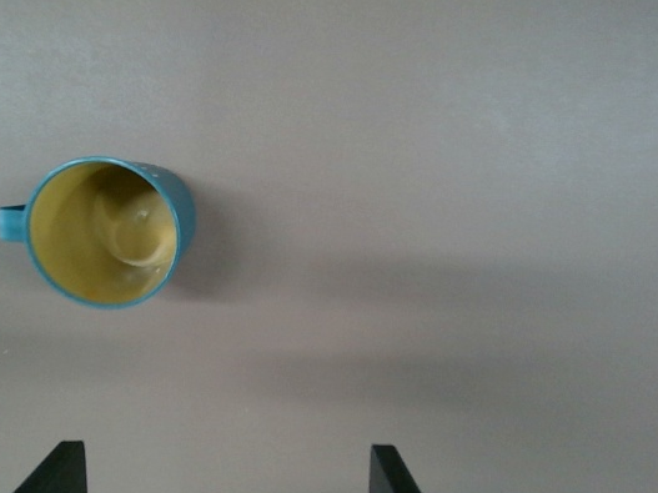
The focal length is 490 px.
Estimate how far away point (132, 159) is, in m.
0.342
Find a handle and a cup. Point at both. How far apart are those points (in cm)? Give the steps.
Handle: at (9, 215), depth ≈ 27.0 cm
Cup: at (104, 227), depth ≈ 35.0 cm
Gap across the image ≈ 2.7 cm
Depth gap = 35.0 - 27.0 = 8.0 cm
Straight-line distance = √(gap across the image² + depth gap²) = √(2.7² + 8.0²) = 8.4 cm
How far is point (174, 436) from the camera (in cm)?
39.3
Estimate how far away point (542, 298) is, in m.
0.367
